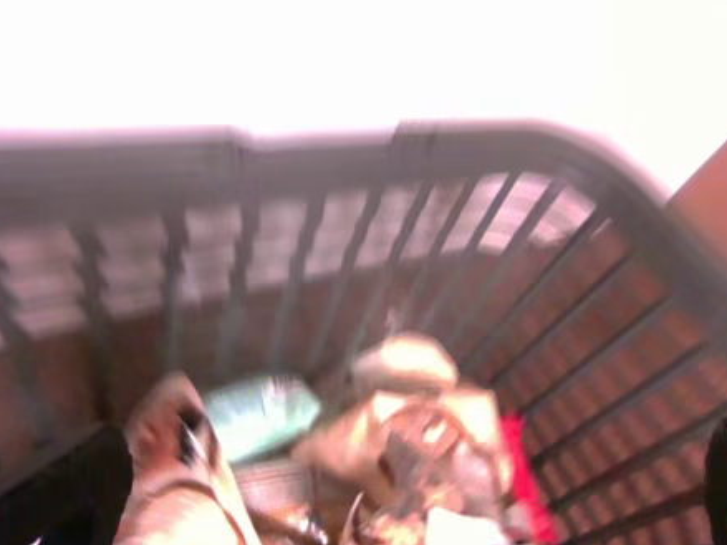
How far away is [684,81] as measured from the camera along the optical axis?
1.857 feet

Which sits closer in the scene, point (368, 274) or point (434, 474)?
point (434, 474)

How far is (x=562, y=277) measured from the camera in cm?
40.0

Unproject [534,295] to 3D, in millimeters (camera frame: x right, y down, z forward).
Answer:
(136, 18, 423)

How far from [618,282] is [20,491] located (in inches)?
14.37

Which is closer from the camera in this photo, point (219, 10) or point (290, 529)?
point (219, 10)

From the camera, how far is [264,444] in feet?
1.322

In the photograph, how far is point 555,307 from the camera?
1.340 feet

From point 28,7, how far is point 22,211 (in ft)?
0.380

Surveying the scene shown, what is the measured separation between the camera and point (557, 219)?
0.390 metres

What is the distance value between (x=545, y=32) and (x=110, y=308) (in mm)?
367

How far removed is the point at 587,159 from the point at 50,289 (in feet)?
1.040

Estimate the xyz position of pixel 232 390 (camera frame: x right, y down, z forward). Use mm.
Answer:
(-91, 82, 383)

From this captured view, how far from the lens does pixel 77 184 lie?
206 millimetres

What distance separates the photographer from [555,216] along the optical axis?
1.280 feet

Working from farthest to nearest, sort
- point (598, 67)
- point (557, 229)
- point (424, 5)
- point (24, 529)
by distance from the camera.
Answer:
point (598, 67), point (557, 229), point (424, 5), point (24, 529)

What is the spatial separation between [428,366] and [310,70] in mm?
246

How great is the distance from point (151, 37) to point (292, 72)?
87 millimetres

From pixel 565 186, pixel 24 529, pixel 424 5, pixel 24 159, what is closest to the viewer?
pixel 24 529

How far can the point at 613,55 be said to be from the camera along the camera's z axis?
1.551ft

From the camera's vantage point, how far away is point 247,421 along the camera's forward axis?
389 mm

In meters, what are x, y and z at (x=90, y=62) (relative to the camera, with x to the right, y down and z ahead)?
(-0.143, -0.111, 0.285)

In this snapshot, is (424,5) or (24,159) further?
(424,5)
